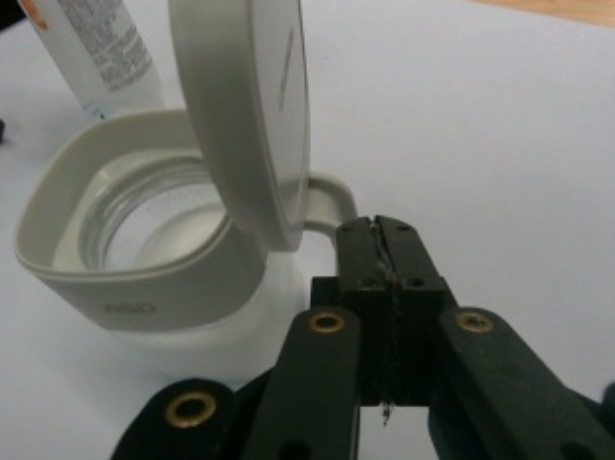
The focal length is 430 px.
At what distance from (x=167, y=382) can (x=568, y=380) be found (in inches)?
7.32

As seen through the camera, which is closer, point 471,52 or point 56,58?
point 56,58

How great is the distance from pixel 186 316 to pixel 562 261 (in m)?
0.186

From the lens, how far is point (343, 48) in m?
0.362

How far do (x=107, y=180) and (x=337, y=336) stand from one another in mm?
144

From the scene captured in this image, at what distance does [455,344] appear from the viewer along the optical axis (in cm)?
6.4

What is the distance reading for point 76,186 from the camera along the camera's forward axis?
168mm

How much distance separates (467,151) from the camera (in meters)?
0.270

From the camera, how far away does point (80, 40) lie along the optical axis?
0.800 feet

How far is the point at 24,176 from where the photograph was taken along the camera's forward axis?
0.326m

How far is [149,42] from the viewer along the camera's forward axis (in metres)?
0.418

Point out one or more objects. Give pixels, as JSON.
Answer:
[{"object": "lid", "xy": [244, 101]}]

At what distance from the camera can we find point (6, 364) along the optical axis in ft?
0.770

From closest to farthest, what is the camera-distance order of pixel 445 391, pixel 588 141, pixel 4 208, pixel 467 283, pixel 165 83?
1. pixel 445 391
2. pixel 467 283
3. pixel 588 141
4. pixel 4 208
5. pixel 165 83

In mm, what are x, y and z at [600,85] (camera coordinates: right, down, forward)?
(206, -102, 287)

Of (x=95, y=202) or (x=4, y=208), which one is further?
(x=4, y=208)

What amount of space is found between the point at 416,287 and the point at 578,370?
0.155 m

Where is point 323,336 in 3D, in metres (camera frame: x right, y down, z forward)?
(0.003, 0.017, 0.068)
